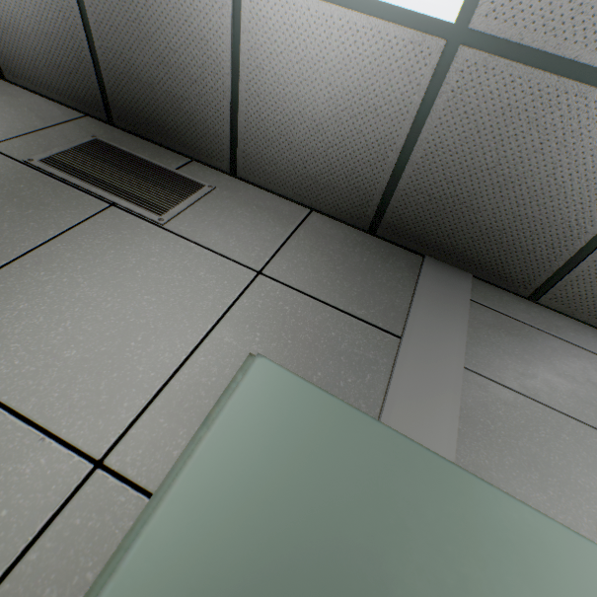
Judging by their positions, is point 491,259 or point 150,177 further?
point 150,177

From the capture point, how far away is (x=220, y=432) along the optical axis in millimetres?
851

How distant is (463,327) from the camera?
1.58 m

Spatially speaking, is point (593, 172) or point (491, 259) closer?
point (593, 172)

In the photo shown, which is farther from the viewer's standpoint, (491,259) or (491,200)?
(491,259)

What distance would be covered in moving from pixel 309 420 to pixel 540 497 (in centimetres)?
93

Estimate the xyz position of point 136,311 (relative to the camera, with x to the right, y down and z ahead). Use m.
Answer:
(-0.68, 0.06, 1.34)

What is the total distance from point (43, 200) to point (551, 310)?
9.43ft

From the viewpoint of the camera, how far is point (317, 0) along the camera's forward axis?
1376 millimetres

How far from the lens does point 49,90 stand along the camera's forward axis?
2333 millimetres

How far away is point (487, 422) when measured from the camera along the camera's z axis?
1.28 meters

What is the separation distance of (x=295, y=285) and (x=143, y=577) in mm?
1192

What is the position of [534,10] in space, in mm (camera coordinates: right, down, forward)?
(844, -1029, 1138)

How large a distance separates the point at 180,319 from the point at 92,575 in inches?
32.7

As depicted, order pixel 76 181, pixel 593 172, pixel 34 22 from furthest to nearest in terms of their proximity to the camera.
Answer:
pixel 34 22, pixel 76 181, pixel 593 172

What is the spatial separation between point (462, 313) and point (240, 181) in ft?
5.27

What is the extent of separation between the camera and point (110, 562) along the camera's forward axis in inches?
27.1

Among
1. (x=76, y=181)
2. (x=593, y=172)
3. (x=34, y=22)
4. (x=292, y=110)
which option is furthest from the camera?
(x=34, y=22)

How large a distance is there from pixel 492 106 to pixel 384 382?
4.15 feet

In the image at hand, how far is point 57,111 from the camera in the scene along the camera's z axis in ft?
7.64

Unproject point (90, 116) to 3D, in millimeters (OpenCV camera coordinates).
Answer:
(-1521, -1326, 2353)

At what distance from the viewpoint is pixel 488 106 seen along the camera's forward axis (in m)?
1.36

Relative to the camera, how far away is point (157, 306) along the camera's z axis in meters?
1.38
